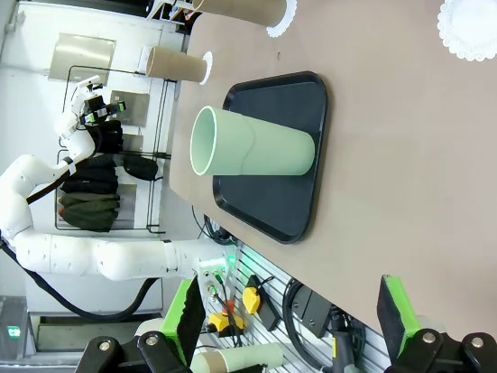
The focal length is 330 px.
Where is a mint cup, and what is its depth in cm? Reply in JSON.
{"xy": [231, 143], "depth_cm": 37.6}
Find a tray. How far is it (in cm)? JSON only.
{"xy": [273, 203], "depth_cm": 54.8}
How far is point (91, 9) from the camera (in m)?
3.178
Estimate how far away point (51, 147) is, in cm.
338.2
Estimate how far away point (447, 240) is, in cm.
29.5
